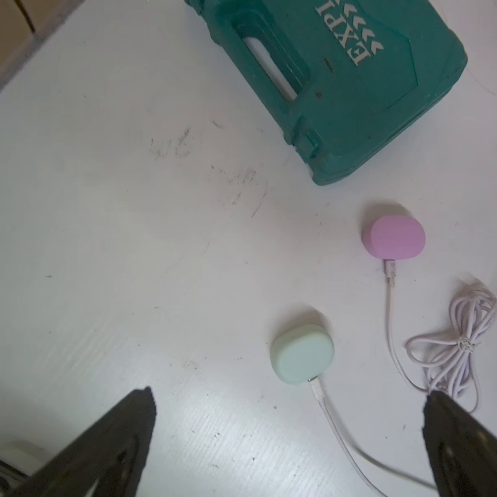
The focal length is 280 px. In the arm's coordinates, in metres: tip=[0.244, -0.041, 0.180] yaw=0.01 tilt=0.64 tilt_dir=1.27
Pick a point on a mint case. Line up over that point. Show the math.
Mint case: pixel (303, 354)
Going straight down, the gripper lands at: (247, 330)
Gap right in the image ≈ 0.051 m
Gap up in the image ≈ -0.021 m
Image right, in the arm's axes = (cos(yaw), sin(yaw)) = (cos(0.01), sin(0.01)) = (1.000, 0.010)
Image up, in the arm's axes = (-sin(yaw), cos(yaw)) = (-0.010, 1.000)
Move = gap right * image right + gap up * image up = 0.051 * (1.000, 0.010) + (-0.021) * (-0.010, 1.000) = (0.051, -0.020) m
Goal = tip + move = (0.244, -0.041) + (0.051, -0.020) = (0.295, -0.061) m
Distance to move = sqrt(0.051^2 + (-0.020)^2) = 0.055 m
Already lined up (within 0.02 m)? 0.055 >= 0.02, so no
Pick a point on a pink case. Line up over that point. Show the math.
Pink case: pixel (394, 237)
Going straight down, the gripper lands at: (247, 330)
Gap right in the image ≈ 0.139 m
Gap up in the image ≈ 0.084 m
Image right, in the arm's axes = (cos(yaw), sin(yaw)) = (cos(0.01), sin(0.01)) = (1.000, 0.010)
Image up, in the arm's axes = (-sin(yaw), cos(yaw)) = (-0.010, 1.000)
Move = gap right * image right + gap up * image up = 0.139 * (1.000, 0.010) + 0.084 * (-0.010, 1.000) = (0.138, 0.085) m
Goal = tip + move = (0.244, -0.041) + (0.138, 0.085) = (0.382, 0.044) m
Distance to move = sqrt(0.138^2 + 0.085^2) = 0.162 m
Already lined up (within 0.02 m)? 0.162 >= 0.02, so no
